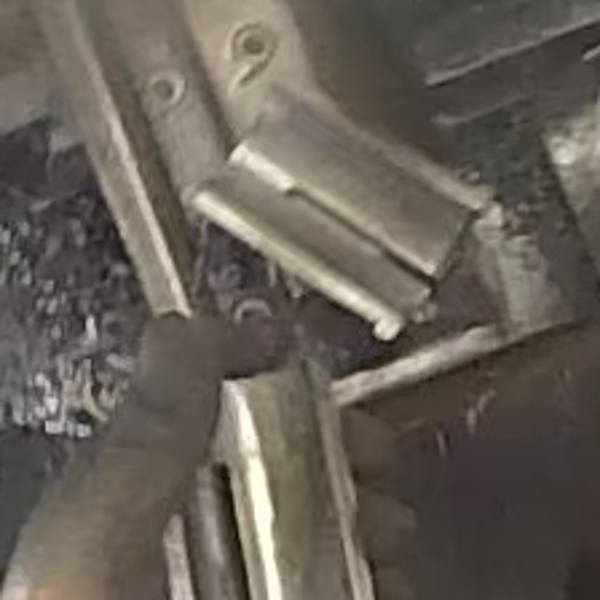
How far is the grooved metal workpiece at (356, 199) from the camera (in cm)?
55.4
